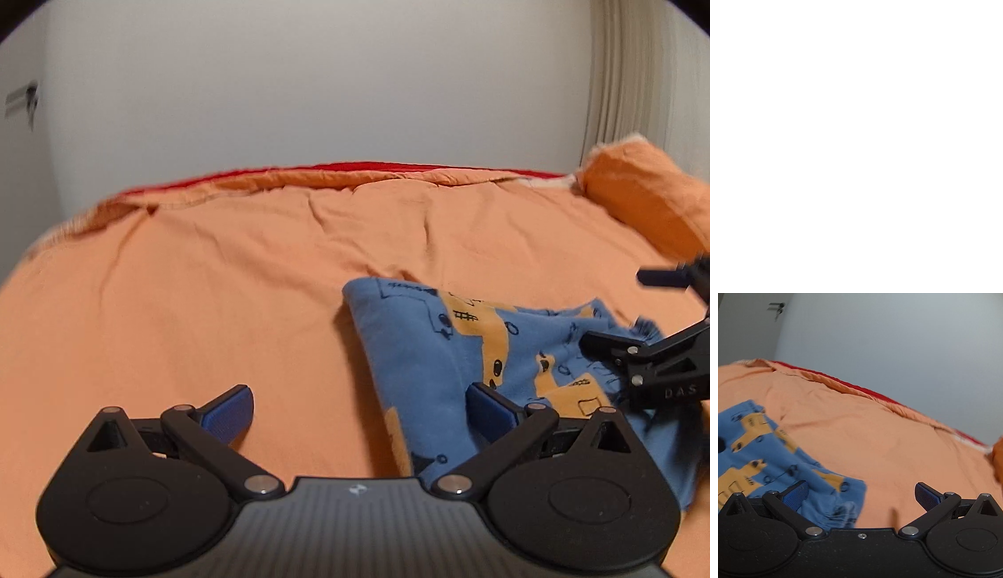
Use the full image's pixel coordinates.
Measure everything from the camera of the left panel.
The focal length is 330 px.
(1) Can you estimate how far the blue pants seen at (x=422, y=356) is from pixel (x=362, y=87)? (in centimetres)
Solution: 141.6
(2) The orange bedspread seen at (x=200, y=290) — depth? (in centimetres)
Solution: 23.7
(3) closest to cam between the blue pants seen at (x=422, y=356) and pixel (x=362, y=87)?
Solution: blue pants seen at (x=422, y=356)
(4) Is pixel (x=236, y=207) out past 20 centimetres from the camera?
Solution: Yes
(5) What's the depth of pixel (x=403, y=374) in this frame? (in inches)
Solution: 5.5
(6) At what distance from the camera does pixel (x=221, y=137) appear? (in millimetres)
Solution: 1120
